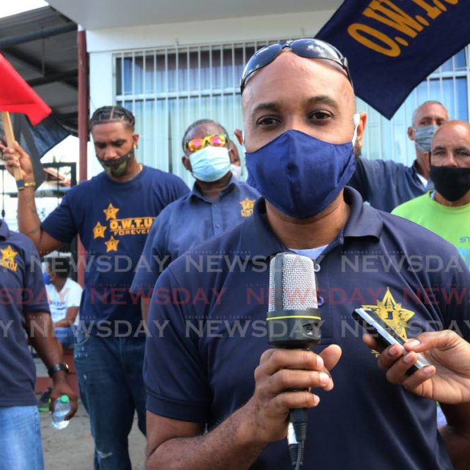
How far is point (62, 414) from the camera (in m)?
4.090
